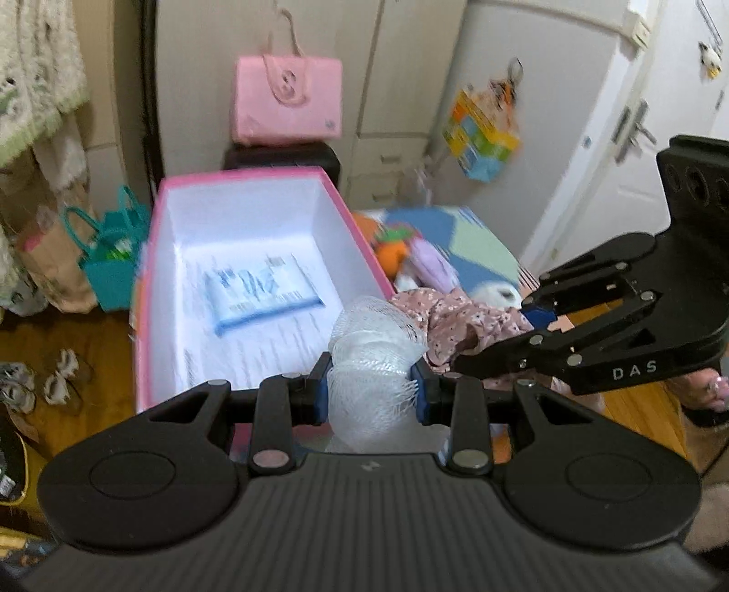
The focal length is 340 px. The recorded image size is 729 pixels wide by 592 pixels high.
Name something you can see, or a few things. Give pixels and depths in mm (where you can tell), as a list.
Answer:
- orange carrot toy [392,249]: 445 mm
- white mesh bath puff [377,351]
- open pink box [150,255]: 260 mm

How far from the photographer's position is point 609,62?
22.42 inches

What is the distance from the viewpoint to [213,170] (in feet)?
3.357

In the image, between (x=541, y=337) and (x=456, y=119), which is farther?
(x=456, y=119)

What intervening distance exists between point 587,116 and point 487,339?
2.896 ft

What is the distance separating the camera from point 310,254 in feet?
1.499

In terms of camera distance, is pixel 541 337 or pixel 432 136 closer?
pixel 541 337

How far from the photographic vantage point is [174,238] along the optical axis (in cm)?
39.1

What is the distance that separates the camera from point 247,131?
85.1 cm

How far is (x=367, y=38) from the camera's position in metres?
0.918

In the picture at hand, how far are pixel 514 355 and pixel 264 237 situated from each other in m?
0.381

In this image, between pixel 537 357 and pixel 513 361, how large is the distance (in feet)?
0.043

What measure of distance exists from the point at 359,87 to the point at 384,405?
118.0 cm

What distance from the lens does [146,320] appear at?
0.705ft

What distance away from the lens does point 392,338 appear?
146mm

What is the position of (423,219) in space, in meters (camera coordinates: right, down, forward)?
(0.098, -0.109, 0.587)

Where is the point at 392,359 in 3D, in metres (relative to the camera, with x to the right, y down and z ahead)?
(0.010, 0.032, 0.137)

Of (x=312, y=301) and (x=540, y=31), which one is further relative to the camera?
(x=540, y=31)
